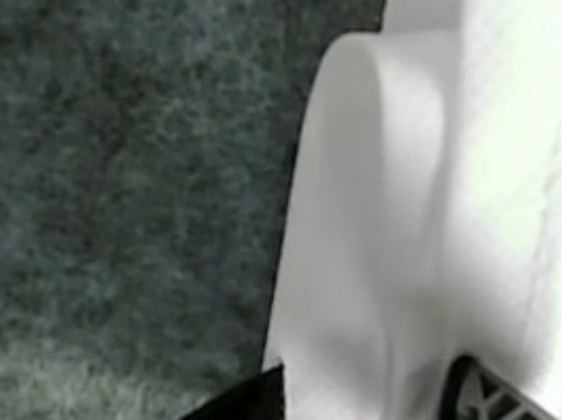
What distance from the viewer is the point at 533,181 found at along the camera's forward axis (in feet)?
0.393

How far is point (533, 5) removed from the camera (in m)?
0.115

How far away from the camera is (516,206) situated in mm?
120

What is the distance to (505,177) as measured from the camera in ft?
0.391

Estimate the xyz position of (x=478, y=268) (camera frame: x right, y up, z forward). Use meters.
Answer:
(0.025, -0.007, 0.122)

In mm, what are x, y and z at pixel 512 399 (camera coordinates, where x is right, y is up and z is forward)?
(28, -23, 116)

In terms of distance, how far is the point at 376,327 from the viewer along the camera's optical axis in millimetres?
129

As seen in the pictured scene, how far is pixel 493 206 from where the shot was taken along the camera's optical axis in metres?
0.120

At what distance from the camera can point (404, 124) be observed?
119 millimetres

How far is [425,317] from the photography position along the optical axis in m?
0.126

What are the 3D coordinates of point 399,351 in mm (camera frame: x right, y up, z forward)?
(16, -19, 129)

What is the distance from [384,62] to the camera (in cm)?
11.7
